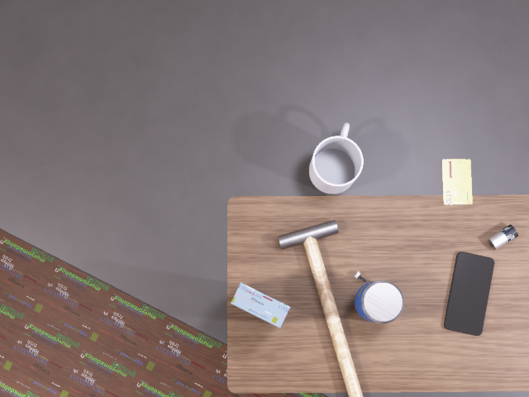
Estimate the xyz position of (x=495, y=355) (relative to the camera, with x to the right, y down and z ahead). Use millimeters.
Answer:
(424, 287, 1511)

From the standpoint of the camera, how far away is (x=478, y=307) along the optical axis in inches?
59.59

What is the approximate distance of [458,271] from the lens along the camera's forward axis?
1521 millimetres

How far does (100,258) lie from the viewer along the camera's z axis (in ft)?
5.019

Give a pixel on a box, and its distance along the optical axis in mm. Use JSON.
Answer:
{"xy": [260, 305], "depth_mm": 1348}

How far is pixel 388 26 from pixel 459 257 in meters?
0.463

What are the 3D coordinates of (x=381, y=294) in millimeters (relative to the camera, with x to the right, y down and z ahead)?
(201, 164, 1414)

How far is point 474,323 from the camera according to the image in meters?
1.510

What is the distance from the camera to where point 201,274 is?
5.010 ft

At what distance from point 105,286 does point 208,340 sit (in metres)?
0.318

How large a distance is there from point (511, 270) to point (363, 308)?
316 mm

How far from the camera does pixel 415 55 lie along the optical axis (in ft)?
5.188

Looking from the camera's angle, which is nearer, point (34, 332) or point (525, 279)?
point (525, 279)

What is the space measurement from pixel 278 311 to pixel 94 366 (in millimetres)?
1037

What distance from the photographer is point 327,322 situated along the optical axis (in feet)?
4.916

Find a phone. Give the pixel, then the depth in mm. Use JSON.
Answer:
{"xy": [469, 294], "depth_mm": 1517}

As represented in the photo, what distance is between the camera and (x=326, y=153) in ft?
5.094

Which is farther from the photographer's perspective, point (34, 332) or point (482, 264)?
point (34, 332)
